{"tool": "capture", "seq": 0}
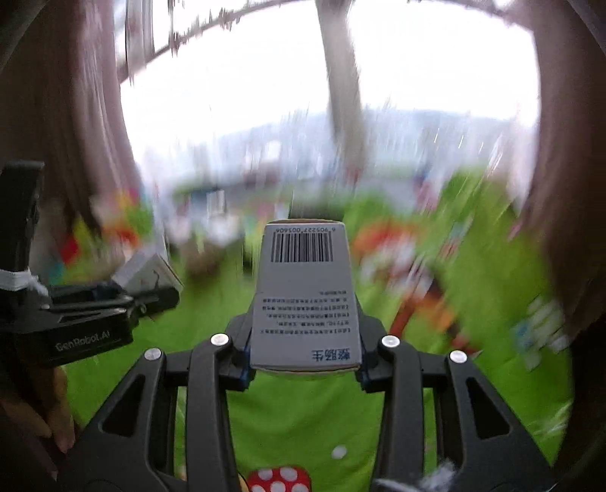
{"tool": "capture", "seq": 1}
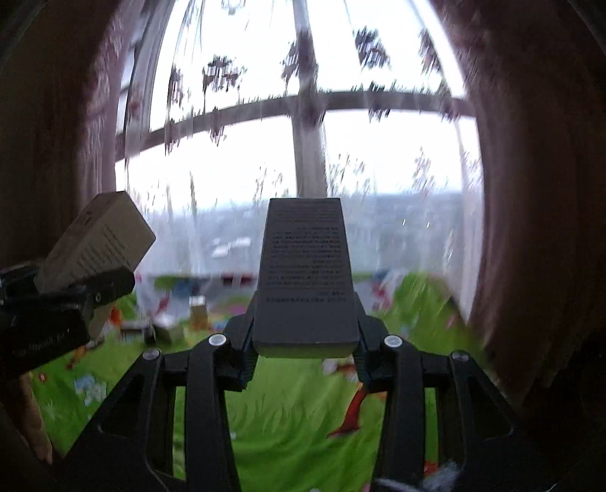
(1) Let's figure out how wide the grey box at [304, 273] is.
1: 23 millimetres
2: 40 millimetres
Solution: 2: 40 millimetres
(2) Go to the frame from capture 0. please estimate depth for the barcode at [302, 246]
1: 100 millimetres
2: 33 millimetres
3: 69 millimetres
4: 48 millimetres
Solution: 1: 100 millimetres
